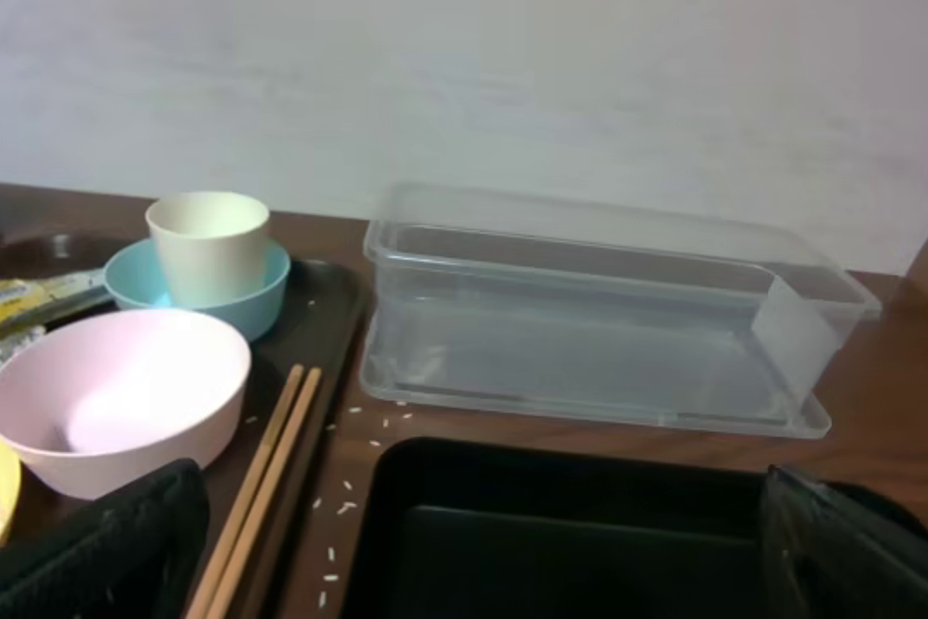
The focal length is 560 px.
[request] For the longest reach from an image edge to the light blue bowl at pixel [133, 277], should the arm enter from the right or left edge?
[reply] Right.
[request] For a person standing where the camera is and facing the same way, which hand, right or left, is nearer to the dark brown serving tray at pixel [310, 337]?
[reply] Left.
